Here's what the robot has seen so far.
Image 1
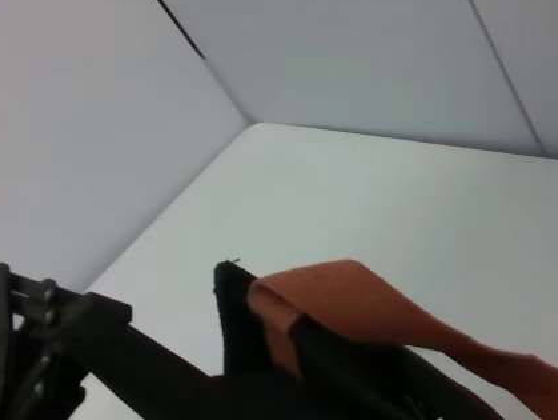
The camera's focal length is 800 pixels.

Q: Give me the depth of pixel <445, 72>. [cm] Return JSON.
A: {"answer_cm": 59.9}
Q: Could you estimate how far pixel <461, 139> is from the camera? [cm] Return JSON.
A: {"answer_cm": 66.0}
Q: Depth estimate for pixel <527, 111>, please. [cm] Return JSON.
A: {"answer_cm": 56.8}
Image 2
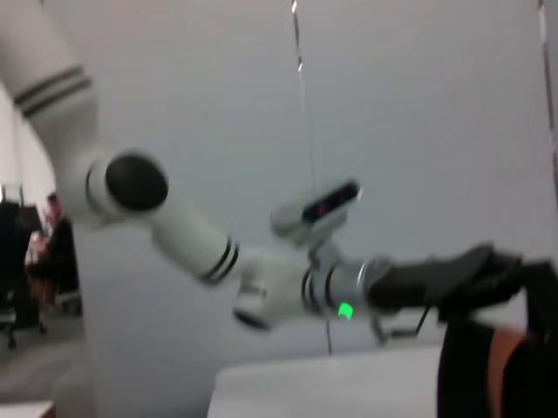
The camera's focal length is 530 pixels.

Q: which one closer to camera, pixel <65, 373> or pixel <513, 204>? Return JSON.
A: {"answer": "pixel <513, 204>"}
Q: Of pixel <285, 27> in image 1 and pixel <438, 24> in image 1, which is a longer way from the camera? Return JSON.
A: {"answer": "pixel <285, 27> in image 1"}
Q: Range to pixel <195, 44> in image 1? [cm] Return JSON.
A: {"answer_cm": 87.1}
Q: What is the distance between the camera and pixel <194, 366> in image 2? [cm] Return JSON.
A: {"answer_cm": 87.3}
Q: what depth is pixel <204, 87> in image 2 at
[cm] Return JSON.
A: {"answer_cm": 83.6}
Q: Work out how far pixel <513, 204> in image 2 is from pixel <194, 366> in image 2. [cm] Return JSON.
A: {"answer_cm": 58.9}
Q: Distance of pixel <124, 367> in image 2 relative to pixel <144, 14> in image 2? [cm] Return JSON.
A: {"answer_cm": 56.5}
